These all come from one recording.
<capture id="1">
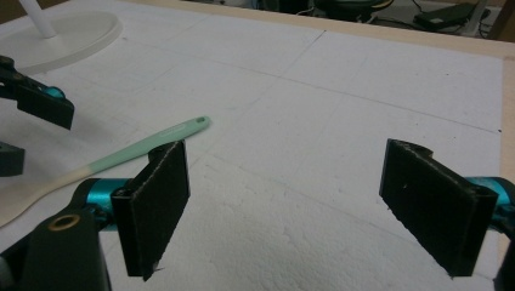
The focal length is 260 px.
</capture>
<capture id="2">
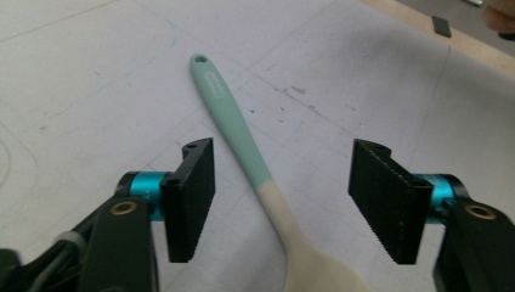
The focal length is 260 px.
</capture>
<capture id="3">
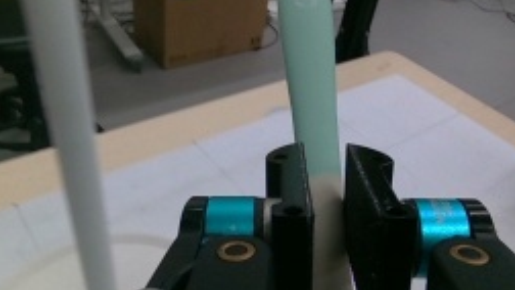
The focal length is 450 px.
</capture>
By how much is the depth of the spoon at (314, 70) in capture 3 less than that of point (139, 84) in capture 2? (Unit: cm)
5 centimetres
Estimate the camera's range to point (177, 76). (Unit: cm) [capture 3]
187 centimetres
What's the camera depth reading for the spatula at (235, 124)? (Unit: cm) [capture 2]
16 centimetres
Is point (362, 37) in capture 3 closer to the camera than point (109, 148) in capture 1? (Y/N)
N
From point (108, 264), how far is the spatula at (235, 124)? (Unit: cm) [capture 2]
12 centimetres
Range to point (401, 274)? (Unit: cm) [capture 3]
7 centimetres
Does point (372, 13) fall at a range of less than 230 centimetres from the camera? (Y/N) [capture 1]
Y
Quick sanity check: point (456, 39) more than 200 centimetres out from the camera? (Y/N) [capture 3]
Y
